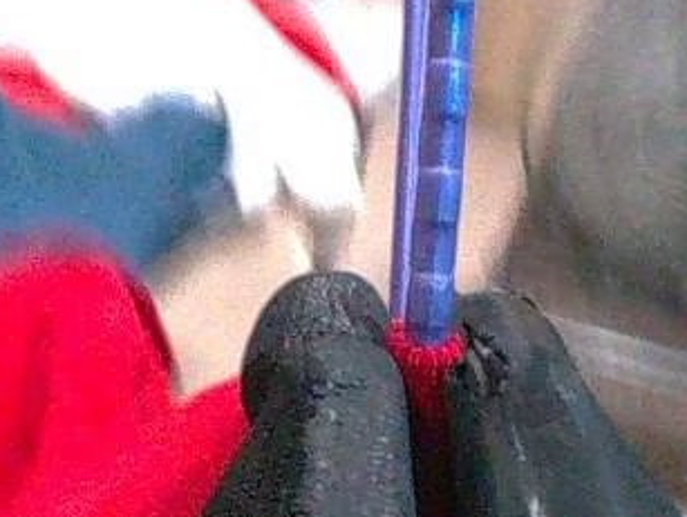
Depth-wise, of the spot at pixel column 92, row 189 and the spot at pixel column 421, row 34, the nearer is the spot at pixel column 421, row 34.
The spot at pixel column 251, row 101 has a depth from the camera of 649 mm.
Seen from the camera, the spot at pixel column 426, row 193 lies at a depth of 87 mm.
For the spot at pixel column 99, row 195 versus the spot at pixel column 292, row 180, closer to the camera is the spot at pixel column 99, row 195.
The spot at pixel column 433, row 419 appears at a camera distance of 83 mm.
